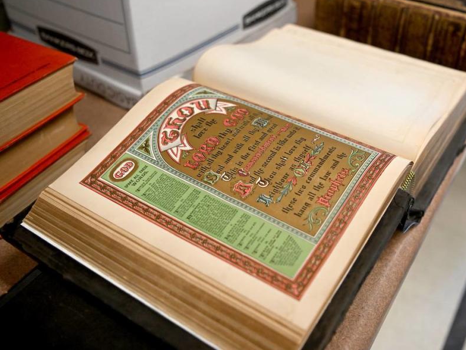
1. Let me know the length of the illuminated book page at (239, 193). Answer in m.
0.294 m
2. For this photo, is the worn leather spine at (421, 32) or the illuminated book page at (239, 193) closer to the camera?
the illuminated book page
